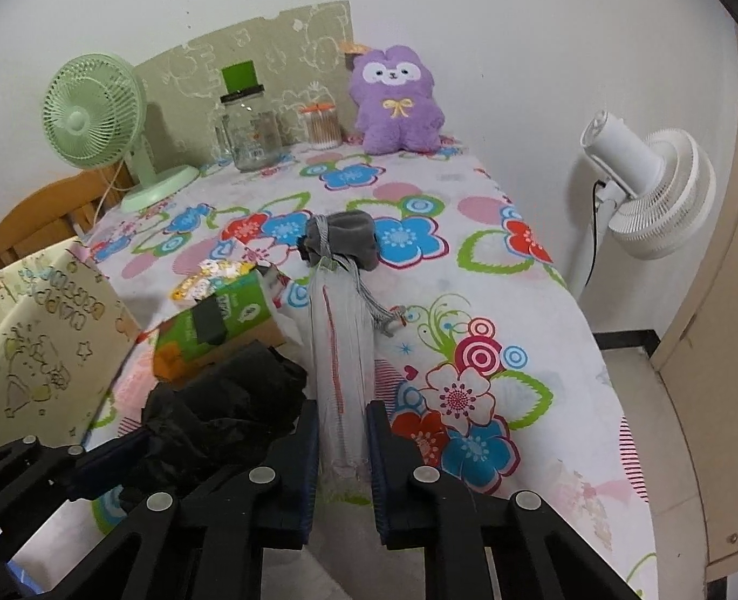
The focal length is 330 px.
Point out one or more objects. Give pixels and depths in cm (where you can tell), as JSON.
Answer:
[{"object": "purple plush toy", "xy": [396, 103], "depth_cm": 43.4}, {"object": "white floor fan", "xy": [652, 184]}, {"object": "long clear plastic packet", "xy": [342, 346]}, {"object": "glass jar", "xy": [250, 136]}, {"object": "grey drawstring pouch", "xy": [344, 241], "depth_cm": 23.3}, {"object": "green desk fan", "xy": [96, 120], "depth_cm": 32.4}]

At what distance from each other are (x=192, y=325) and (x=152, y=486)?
0.293 ft

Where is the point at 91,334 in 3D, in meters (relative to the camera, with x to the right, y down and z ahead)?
(-0.188, 0.020, 0.168)

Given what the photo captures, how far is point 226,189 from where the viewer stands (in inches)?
17.63

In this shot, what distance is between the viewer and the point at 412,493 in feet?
0.240

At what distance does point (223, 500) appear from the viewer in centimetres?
6.3

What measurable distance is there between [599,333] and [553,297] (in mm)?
1009

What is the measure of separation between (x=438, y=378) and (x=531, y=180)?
0.635 metres

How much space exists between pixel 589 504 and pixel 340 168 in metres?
0.456

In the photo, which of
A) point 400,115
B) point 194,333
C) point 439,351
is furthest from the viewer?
point 400,115

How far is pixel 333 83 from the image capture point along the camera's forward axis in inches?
20.58

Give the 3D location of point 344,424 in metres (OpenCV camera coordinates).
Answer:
(-0.008, 0.042, 0.107)

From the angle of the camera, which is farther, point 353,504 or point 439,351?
point 439,351

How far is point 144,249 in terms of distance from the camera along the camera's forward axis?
0.345 metres

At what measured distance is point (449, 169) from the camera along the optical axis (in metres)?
0.404

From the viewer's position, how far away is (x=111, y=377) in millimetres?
185

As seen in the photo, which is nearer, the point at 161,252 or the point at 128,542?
the point at 128,542

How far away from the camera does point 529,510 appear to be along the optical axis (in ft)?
0.199
